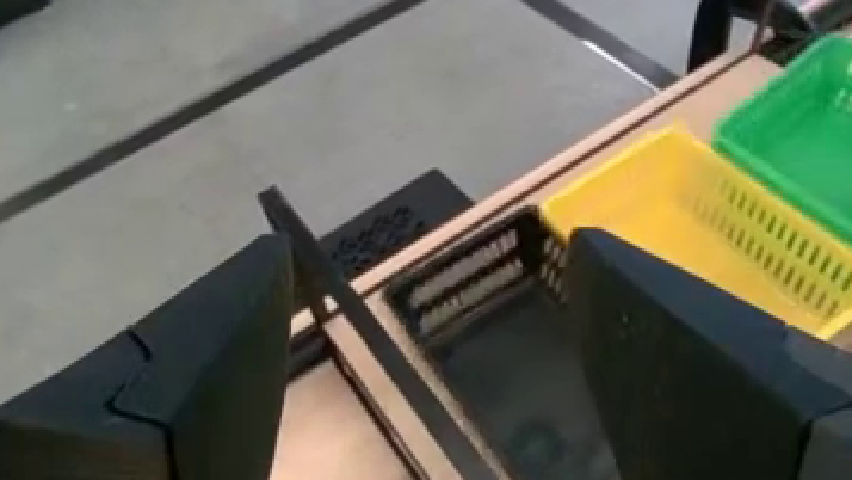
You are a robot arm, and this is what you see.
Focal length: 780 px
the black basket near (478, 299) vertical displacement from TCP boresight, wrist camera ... down: 21 centimetres
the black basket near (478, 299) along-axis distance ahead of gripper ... 33 centimetres
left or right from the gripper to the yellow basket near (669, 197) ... right
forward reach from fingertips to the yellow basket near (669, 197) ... 37 centimetres
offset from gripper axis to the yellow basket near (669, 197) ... right: 19 centimetres and down: 16 centimetres
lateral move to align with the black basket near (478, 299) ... right: 7 centimetres
